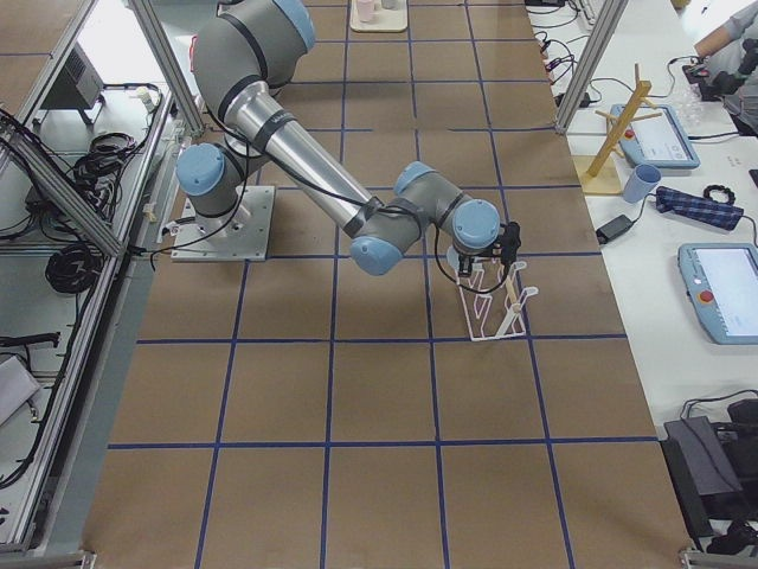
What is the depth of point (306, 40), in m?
0.75
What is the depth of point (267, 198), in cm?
126.6
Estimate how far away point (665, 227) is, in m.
1.32
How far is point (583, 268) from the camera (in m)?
1.15
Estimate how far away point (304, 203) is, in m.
1.27
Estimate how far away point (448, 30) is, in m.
1.70
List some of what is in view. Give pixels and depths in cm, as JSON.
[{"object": "aluminium frame post", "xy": [599, 40], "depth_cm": 113.8}, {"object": "black bead bracelet", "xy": [707, 190], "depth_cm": 138.1}, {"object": "blue cup on desk", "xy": [644, 178], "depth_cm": 130.3}, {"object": "cream serving tray", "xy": [379, 23], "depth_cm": 171.2}, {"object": "blue plaid cloth case", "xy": [686, 206], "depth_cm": 130.7}, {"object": "wooden mug tree stand", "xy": [598, 172], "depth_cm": 139.3}]
